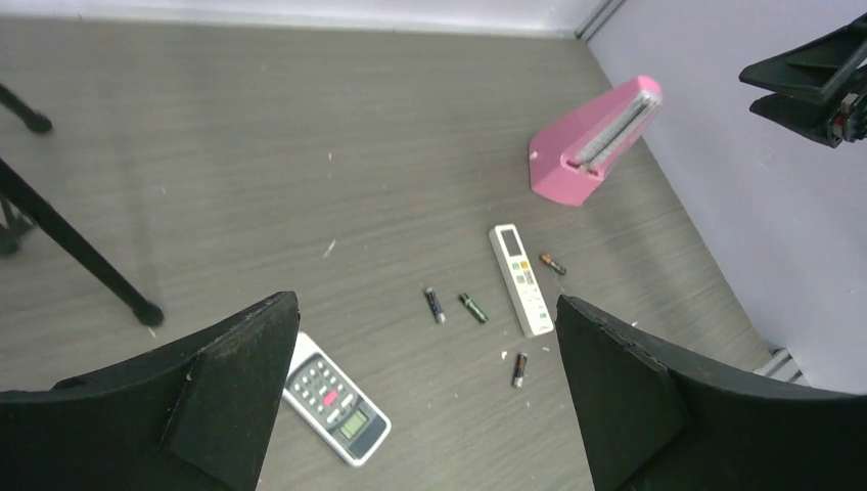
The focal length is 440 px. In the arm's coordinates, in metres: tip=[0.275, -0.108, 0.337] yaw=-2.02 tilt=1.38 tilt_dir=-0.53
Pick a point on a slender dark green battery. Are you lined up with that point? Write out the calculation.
Slender dark green battery: at (470, 306)
Going straight down, the gripper lands at: (292, 417)
Offset right in the image ≈ 0.192 m
Offset up in the image ≈ 0.137 m
Image right, in the arm's axes = (cos(yaw), sin(yaw)) = (cos(-2.02), sin(-2.02)) = (-0.434, -0.901)
Image up, in the arm's axes = (-sin(yaw), cos(yaw)) = (0.901, -0.434)
Move = offset right * image right + offset up * image up = 0.192 * (-0.434, -0.901) + 0.137 * (0.901, -0.434) = (0.040, -0.232) m
New position = tip + move = (0.275, -0.108) + (0.040, -0.232) = (0.315, -0.340) m
Distance to move = sqrt(0.040^2 + (-0.232)^2) = 0.235 m
Lined up (within 0.02 m)? 0.235 >= 0.02, so no
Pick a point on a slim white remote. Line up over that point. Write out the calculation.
Slim white remote: at (329, 401)
Going straight down, the gripper lands at: (292, 417)
Offset right in the image ≈ 0.030 m
Offset up in the image ≈ 0.013 m
Image right, in the arm's axes = (cos(yaw), sin(yaw)) = (cos(-2.02), sin(-2.02)) = (-0.434, -0.901)
Image up, in the arm's axes = (-sin(yaw), cos(yaw)) = (0.901, -0.434)
Move = offset right * image right + offset up * image up = 0.030 * (-0.434, -0.901) + 0.013 * (0.901, -0.434) = (-0.001, -0.033) m
New position = tip + move = (0.275, -0.108) + (-0.001, -0.033) = (0.274, -0.141) m
Distance to move = sqrt((-0.001)^2 + (-0.033)^2) = 0.033 m
Already lined up (within 0.02 m)? 0.033 >= 0.02, so no
